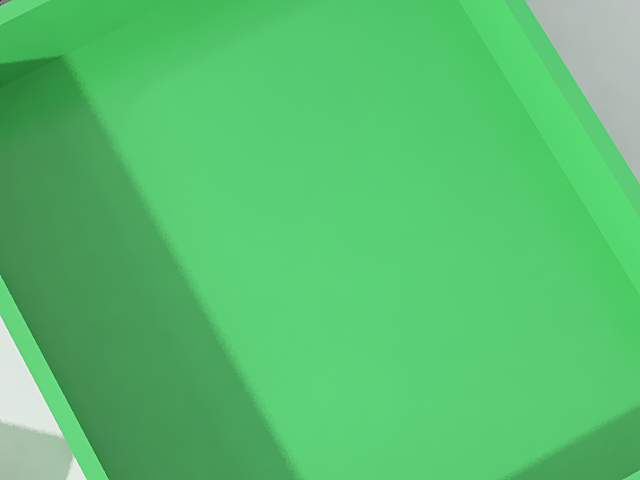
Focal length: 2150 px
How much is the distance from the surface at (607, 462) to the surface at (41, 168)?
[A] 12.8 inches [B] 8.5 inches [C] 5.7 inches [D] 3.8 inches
[B] 8.5 inches
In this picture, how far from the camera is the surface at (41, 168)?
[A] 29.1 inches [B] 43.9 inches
[A] 29.1 inches
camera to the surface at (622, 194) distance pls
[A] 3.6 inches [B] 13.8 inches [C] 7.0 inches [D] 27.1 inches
[D] 27.1 inches
